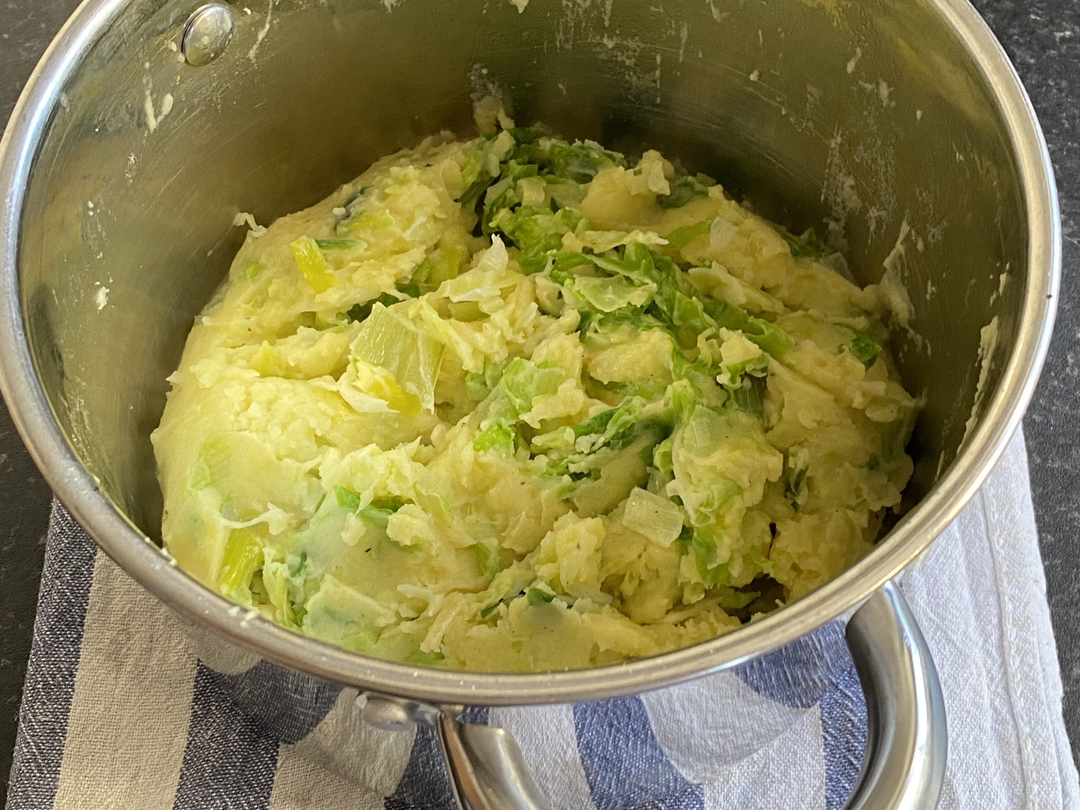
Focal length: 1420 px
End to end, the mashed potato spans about 0.190 m.
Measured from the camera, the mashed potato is 0.353 m away.
